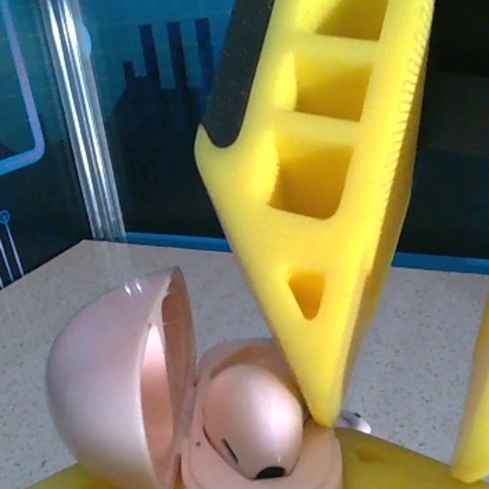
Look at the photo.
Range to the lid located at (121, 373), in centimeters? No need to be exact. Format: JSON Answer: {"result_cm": 6}
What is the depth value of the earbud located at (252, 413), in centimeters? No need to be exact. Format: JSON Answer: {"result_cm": 6}
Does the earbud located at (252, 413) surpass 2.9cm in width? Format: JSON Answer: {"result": false}
